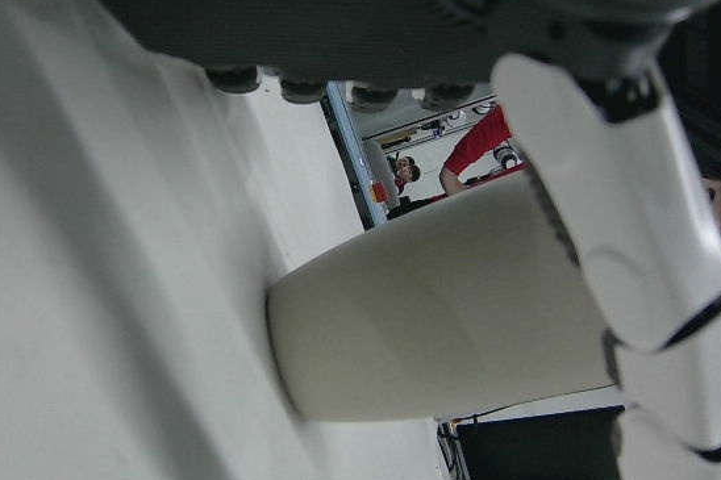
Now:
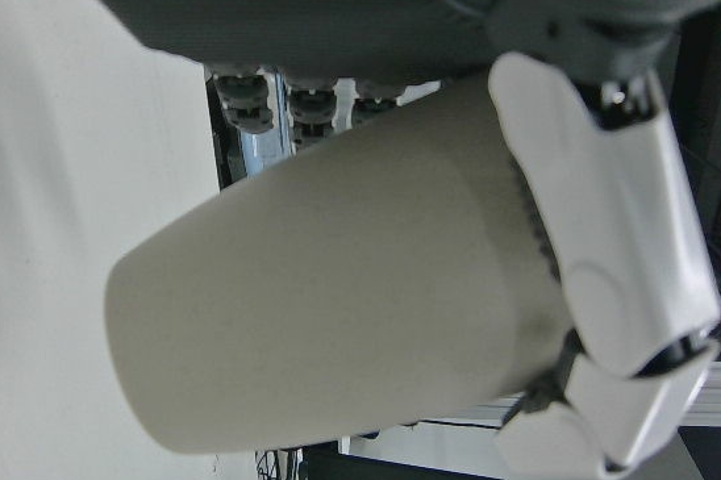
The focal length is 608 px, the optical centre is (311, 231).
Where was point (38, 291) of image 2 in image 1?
[398, 426]
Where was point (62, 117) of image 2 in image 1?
hidden
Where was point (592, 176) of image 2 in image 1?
moved
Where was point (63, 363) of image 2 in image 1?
[411, 459]
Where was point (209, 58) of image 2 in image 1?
on the gripper
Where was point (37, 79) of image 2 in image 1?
hidden
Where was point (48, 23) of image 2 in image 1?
hidden
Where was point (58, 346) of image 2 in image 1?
[408, 451]
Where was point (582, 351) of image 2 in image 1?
on the gripper
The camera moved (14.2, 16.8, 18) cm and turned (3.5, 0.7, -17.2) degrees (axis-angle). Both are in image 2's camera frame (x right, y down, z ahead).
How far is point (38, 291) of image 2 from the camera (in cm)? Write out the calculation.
Match in image 1: (398, 426)
Lens distortion: small
Corrected for the turn = (398, 426) rotated by (-3.5, -0.7, 17.2) degrees = (324, 484)
Disparity in x = 324 - 38 = 286 px
Pixels from centre = 324 - 311 = 13 px
Depth = (focal length * move right - pixels from centre * move ahead) / disparity = (608 * 14.2 - 13 * 18) / 286 = (8633.6 - 234) / 286 = 8399.6 / 286 = 29.4 cm
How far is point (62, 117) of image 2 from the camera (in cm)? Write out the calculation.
Match in image 1: hidden, so can't triangulate
Depth by eye ≈ 31.7 cm
